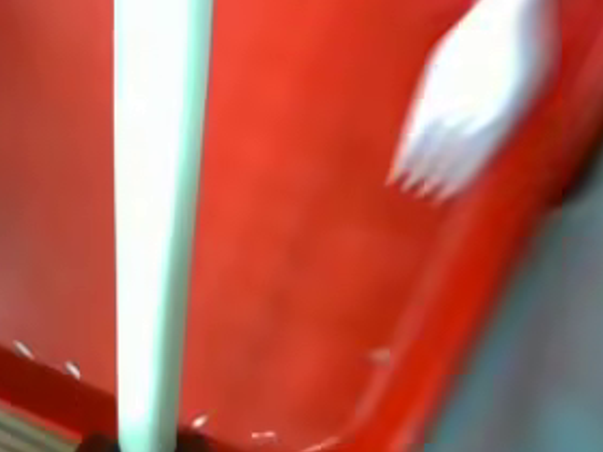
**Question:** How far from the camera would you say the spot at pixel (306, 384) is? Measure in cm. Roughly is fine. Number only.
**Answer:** 24

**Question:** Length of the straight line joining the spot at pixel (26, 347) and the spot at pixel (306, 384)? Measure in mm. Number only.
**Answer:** 101

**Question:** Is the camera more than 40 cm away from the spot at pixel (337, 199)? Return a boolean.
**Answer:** false

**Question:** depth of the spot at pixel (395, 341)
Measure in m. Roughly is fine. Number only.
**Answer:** 0.24

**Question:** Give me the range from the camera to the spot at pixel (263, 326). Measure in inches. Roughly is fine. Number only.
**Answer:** 9

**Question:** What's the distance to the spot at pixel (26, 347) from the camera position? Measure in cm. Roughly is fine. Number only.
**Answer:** 24

